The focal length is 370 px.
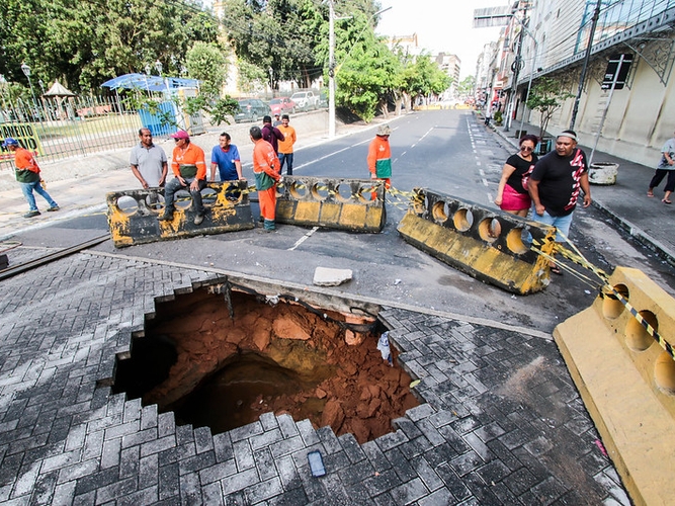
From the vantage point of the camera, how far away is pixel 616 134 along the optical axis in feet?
52.3

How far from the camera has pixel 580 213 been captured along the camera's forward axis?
28.5ft

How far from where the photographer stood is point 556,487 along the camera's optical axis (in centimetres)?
245

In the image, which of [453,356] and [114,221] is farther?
[114,221]

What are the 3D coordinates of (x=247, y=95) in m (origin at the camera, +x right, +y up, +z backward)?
(-9.01, 15.66, -36.28)

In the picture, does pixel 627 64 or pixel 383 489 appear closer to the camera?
pixel 383 489

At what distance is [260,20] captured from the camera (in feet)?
120

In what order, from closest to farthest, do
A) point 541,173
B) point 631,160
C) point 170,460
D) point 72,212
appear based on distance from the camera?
point 170,460, point 541,173, point 72,212, point 631,160

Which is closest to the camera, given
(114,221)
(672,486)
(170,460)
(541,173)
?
(672,486)

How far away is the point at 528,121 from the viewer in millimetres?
35824

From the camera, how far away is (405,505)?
2.31m

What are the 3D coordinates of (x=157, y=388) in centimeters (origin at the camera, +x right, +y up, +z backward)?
(-227, -170, -454)

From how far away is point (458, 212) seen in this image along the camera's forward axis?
17.9 ft

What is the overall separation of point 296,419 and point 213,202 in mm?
4341

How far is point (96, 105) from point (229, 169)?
9.15 m

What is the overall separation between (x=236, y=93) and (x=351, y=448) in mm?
49498

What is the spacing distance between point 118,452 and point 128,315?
1966mm

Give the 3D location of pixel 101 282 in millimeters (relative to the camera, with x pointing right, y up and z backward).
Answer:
(-3338, -423, -5070)

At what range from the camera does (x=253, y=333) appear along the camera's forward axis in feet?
17.4

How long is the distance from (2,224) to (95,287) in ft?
17.0

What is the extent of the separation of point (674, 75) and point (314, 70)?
38461 mm

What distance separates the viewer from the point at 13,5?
25.2 m
